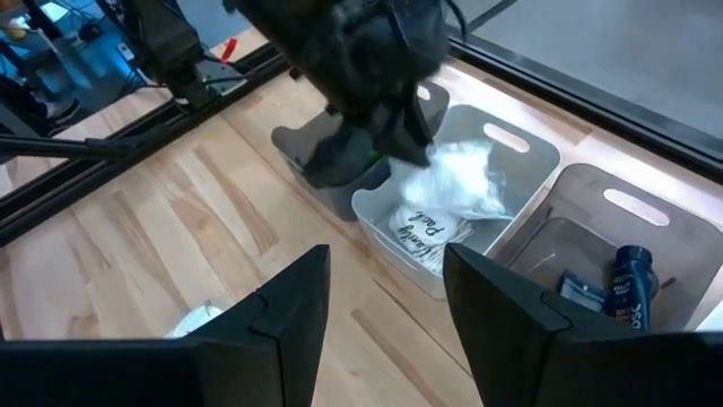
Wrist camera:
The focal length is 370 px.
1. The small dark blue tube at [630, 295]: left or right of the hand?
right
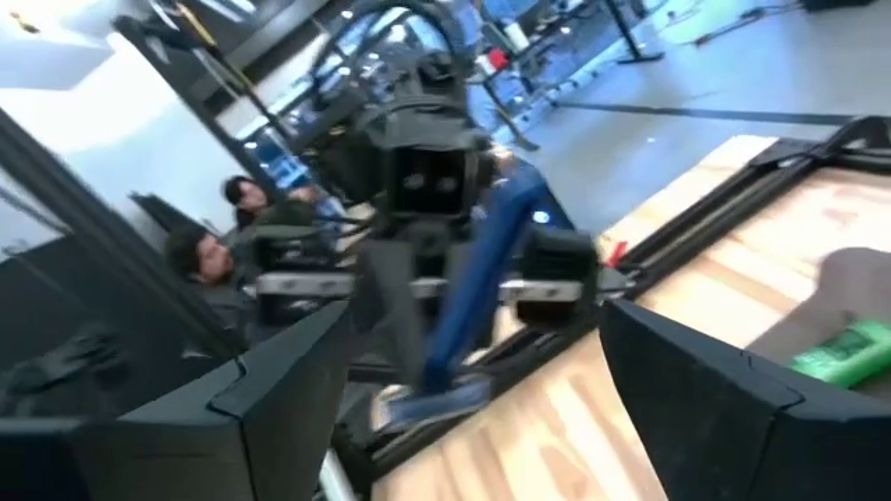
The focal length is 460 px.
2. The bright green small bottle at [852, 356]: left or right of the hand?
right
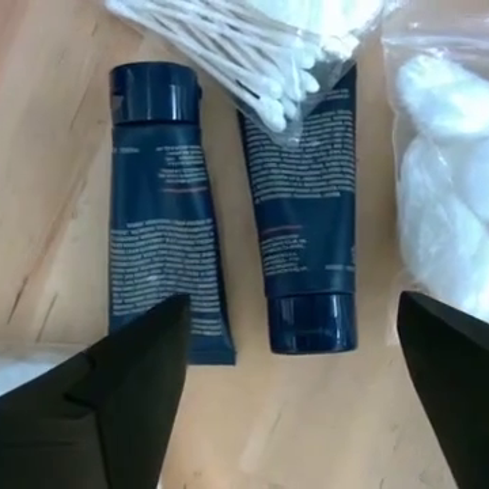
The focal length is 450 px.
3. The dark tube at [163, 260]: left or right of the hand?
left
